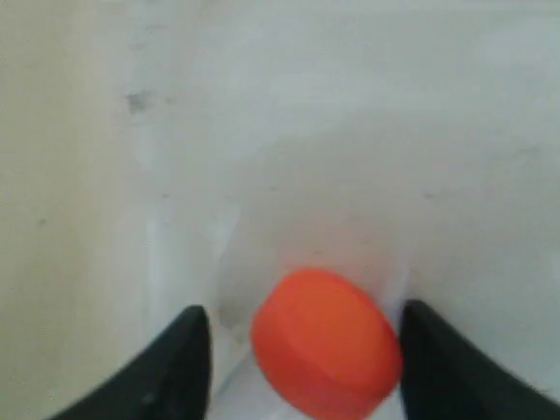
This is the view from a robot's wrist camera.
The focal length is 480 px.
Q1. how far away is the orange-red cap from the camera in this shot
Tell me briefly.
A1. Roughly 3.8 inches.

